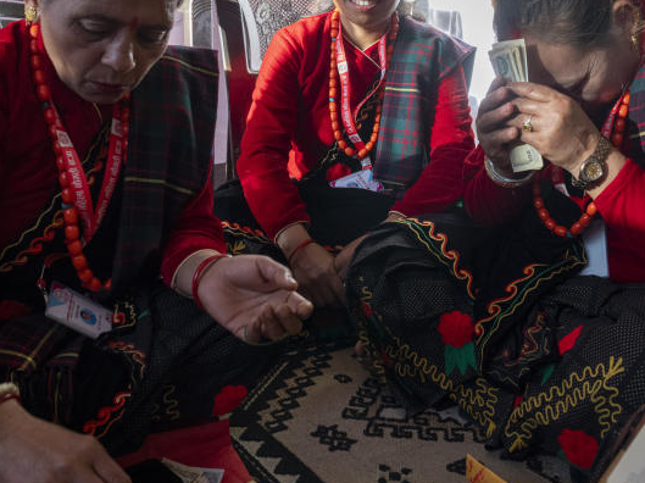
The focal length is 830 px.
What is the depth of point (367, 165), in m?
1.762
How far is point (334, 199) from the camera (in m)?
1.745
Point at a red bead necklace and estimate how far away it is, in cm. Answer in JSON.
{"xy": [74, 168], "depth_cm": 115.4}
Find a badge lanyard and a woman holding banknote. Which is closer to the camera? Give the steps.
Badge lanyard: at (346, 90), depth ~ 175.1 cm
Woman holding banknote: at (589, 211), depth ~ 130.3 cm
Comparison: 130.3 < 175.1
Answer: woman holding banknote
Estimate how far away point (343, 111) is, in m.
1.758
